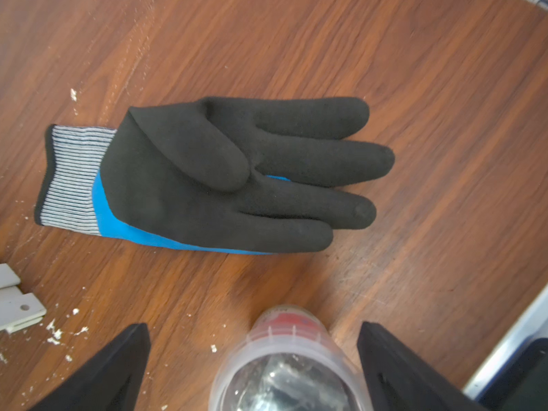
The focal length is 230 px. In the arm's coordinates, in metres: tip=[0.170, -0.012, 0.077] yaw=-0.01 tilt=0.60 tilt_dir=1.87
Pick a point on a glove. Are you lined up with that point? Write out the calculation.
Glove: at (210, 174)
Spot straight below the gripper: (262, 328)
Gap right in the picture ≈ -0.039 m
Gap up in the picture ≈ 0.077 m
Picture right, in the arm's axes = (cos(yaw), sin(yaw)) = (cos(-0.01), sin(-0.01)) = (1.000, -0.010)
Picture up, in the arm's axes = (-sin(yaw), cos(yaw)) = (0.010, 1.000)
Move = gap right × picture right + gap up × picture up = -0.039 × (1.000, -0.010) + 0.077 × (0.010, 1.000) = (-0.038, 0.077) m
Goal = tip + move = (0.170, -0.012) + (-0.038, 0.077) = (0.132, 0.065) m
Distance to move = √((-0.038)² + 0.077²) = 0.086 m
Lined up (within 0.02 m)? 0.086 ≥ 0.02, so no
